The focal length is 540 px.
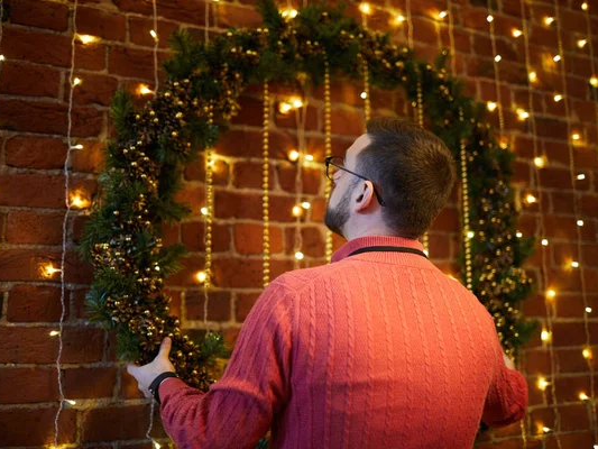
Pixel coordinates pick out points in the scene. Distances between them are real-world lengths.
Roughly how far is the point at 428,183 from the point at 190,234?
0.80 meters

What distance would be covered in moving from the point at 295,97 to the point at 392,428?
120 cm

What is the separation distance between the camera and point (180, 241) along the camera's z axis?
1.65 m

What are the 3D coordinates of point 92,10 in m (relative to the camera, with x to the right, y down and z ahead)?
(-0.63, -0.65, 1.64)

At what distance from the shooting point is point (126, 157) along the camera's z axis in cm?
148

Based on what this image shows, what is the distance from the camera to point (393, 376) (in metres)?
1.01

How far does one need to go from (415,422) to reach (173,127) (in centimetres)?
100

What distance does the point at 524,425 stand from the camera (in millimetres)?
2039

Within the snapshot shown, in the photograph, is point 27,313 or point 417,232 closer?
point 417,232

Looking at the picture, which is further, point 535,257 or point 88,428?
point 535,257

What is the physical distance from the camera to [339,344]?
1.00 m

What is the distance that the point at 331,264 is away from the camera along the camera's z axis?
3.71ft

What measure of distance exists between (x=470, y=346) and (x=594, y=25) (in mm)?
2088

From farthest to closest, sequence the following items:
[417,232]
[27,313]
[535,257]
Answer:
[535,257], [27,313], [417,232]

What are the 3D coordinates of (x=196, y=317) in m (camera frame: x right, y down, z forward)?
(-0.31, 0.28, 1.64)

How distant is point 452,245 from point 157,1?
1343 mm

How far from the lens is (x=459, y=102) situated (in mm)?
2019

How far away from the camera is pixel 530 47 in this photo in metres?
2.34

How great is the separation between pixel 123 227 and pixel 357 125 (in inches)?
36.7

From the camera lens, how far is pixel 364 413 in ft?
3.25

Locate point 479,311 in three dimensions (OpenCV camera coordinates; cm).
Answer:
(39, 19, 118)

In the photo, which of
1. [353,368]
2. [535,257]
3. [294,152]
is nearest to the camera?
[353,368]

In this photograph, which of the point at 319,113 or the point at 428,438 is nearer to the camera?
the point at 428,438
